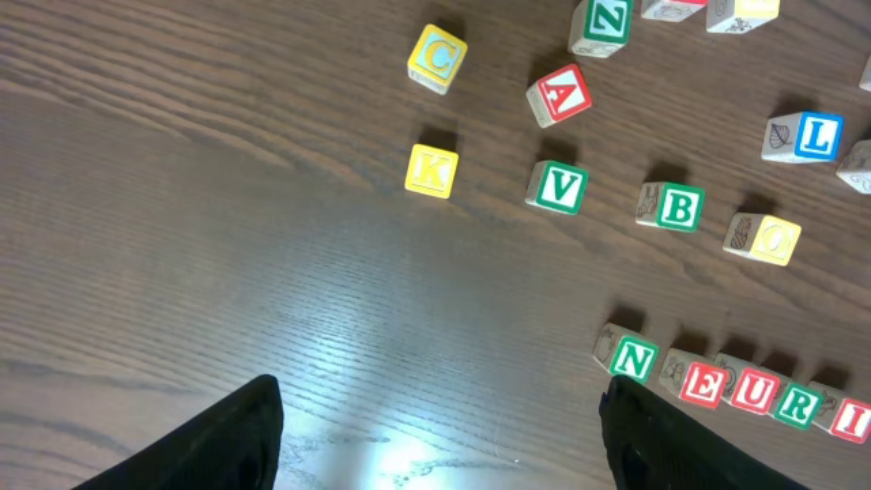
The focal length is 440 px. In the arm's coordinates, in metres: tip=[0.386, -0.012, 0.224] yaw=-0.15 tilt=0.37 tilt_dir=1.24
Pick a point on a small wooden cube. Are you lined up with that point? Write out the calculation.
Small wooden cube: pixel (764, 236)
Where the gripper would land: (415, 261)
Gap right in the picture ≈ 0.240 m
Gap up in the picture ≈ 0.022 m
Picture right, in the arm's axes = (cos(yaw), sin(yaw)) = (cos(-0.15), sin(-0.15)) = (0.989, -0.149)
Picture up, in the arm's axes = (-sin(yaw), cos(yaw)) = (0.149, 0.989)
Move = gap right × picture right + gap up × picture up = 0.240 × (0.989, -0.149) + 0.022 × (0.149, 0.989) = (0.241, -0.014) m
New position = tip + move = (0.386, -0.012) + (0.241, -0.014) = (0.627, -0.026) m
Length of the move = √(0.241² + (-0.014)²) = 0.241 m
Lined up (within 0.02 m)? 0.241 ≥ 0.02, so no
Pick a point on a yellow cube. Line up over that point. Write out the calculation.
Yellow cube: pixel (433, 162)
Where the gripper would land: (415, 261)
Gap right in the picture ≈ 0.010 m
Gap up in the picture ≈ 0.069 m
Picture right, in the arm's axes = (cos(yaw), sin(yaw)) = (cos(-0.15), sin(-0.15)) = (0.989, -0.149)
Picture up, in the arm's axes = (-sin(yaw), cos(yaw)) = (0.149, 0.989)
Move = gap right × picture right + gap up × picture up = 0.010 × (0.989, -0.149) + 0.069 × (0.149, 0.989) = (0.020, 0.067) m
New position = tip + move = (0.386, -0.012) + (0.020, 0.067) = (0.406, 0.055) m
Length of the move = √(0.020² + 0.067²) = 0.070 m
Lined up before moving (within 0.02 m)? 0.070 ≥ 0.02, so no
